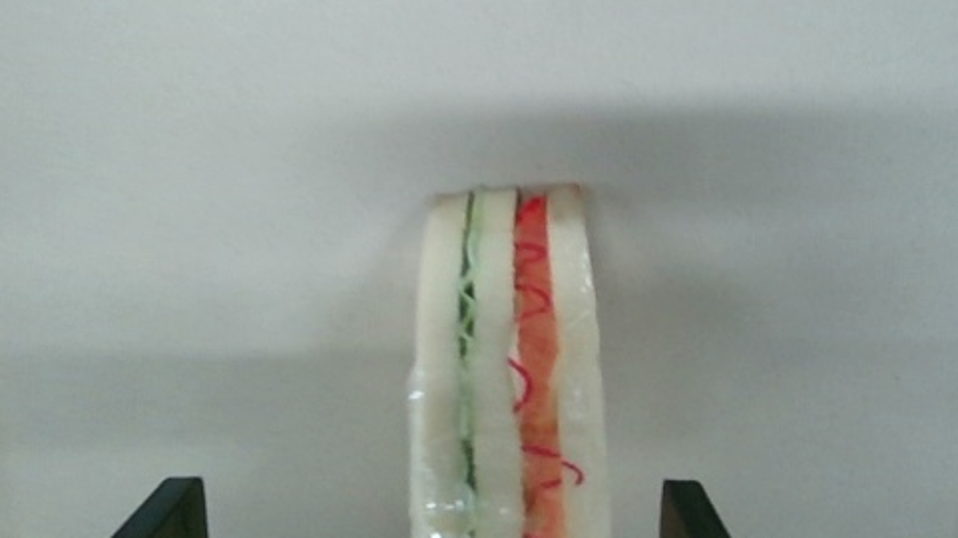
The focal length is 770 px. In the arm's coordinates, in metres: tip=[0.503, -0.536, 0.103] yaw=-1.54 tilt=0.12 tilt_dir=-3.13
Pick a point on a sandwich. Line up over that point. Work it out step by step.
Sandwich: at (512, 453)
Going straight down, the gripper lands at: (450, 401)
Gap right in the picture ≈ 0.017 m
Gap up in the picture ≈ -0.011 m
Picture right, in the arm's axes = (cos(yaw), sin(yaw)) = (cos(-1.54), sin(-1.54)) = (0.031, -1.000)
Picture up, in the arm's axes = (-sin(yaw), cos(yaw)) = (1.000, 0.031)
Move = gap right × picture right + gap up × picture up = 0.017 × (0.031, -1.000) + (-0.011) × (1.000, 0.031) = (-0.010, -0.017) m
Target = tip + move = (0.503, -0.536) + (-0.010, -0.017) = (0.493, -0.553) m
Length of the move = √((-0.010)² + (-0.017)²) = 0.01972 m
Lined up to begin with (within 0.02 m)? 0.01972 < 0.02, so yes
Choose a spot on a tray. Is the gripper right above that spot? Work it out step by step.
Tray: at (156, 52)
Going straight down, the gripper lands at: (450, 401)
Gap right in the picture ≈ -0.087 m
Gap up in the picture ≈ 0.087 m
Picture right, in the arm's axes = (cos(yaw), sin(yaw)) = (cos(-1.54), sin(-1.54)) = (0.031, -1.000)
Picture up, in the arm's axes = (-sin(yaw), cos(yaw)) = (1.000, 0.031)
Move = gap right × picture right + gap up × picture up = -0.087 × (0.031, -1.000) + 0.087 × (1.000, 0.031) = (0.084, 0.090) m
Target = tip + move = (0.503, -0.536) + (0.084, 0.090) = (0.587, -0.446) m
Length of the move = √(0.084² + 0.090²) = 0.123 m
Lined up (within 0.02 m)? 0.123 ≥ 0.02, so no
